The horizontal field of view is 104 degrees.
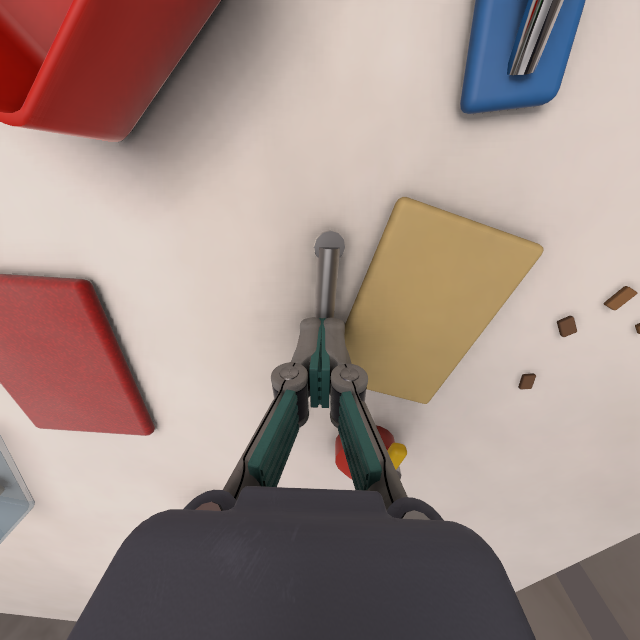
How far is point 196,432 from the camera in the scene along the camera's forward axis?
0.716 feet

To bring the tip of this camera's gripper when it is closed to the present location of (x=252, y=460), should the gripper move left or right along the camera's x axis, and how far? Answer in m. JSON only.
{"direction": "left", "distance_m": 0.020}

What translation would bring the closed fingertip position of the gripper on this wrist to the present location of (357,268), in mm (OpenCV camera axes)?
(20, -45, 3)

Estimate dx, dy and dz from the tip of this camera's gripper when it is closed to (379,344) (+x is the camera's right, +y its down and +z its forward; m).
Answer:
(0.036, -0.001, 0.018)

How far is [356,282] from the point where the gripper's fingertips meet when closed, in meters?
0.043

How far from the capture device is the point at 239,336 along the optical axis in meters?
0.165

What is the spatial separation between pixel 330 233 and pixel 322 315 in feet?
0.146

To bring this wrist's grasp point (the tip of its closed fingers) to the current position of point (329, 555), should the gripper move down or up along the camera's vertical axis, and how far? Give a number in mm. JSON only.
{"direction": "down", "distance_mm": 24}

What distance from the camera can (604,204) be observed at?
11.8 centimetres

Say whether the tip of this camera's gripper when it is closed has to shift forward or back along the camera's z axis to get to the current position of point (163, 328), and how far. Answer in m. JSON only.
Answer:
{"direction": "forward", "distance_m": 0.028}

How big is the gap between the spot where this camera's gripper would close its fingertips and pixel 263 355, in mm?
55

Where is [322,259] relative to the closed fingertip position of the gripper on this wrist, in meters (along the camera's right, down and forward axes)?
(0.000, -0.047, -0.010)

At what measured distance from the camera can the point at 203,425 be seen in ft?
0.699

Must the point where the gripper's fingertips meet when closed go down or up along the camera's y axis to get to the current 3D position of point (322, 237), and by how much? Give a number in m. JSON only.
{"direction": "up", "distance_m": 0.057}

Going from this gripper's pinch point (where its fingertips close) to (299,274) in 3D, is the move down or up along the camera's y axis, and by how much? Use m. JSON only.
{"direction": "up", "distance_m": 0.042}

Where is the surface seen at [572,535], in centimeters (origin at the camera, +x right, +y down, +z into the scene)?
(29.2, 25.0, 28.6)

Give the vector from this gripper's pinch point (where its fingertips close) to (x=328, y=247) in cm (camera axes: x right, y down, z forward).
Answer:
(0.3, -5.3, -1.1)

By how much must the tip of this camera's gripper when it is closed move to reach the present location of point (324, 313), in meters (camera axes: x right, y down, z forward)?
(0.002, -0.020, 0.005)
